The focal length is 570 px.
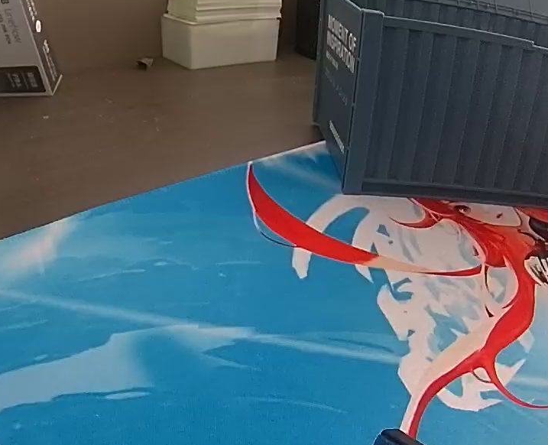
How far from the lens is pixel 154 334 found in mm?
197

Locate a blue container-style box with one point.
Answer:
[485,108]

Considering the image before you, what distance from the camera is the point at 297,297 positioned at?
0.731 feet

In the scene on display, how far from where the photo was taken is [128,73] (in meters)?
0.477

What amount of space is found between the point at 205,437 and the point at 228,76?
36.8cm

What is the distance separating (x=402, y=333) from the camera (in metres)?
0.208

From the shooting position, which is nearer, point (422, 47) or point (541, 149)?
point (422, 47)

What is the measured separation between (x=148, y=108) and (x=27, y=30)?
0.353ft

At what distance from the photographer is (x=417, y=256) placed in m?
0.256

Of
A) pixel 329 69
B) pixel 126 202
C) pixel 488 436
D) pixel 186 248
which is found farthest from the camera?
pixel 329 69

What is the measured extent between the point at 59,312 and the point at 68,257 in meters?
0.037

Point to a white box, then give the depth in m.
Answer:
[222, 28], 0.488 m

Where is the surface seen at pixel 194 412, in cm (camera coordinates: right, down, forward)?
(-2.4, 5.8, 16.7)

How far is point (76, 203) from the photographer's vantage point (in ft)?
0.911

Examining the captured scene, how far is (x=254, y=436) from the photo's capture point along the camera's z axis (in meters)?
0.162

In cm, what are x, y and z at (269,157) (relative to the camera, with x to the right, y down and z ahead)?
(-0.2, -3.8, 33.4)

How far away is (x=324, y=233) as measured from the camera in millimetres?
266

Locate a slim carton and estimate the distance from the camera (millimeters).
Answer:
(15, 17), 363 millimeters

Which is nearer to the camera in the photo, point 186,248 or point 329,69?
point 186,248

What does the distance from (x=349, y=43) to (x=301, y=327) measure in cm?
15.4

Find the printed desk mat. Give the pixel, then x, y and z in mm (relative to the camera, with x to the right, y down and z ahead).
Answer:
(111,323), at (-58, 36, 199)
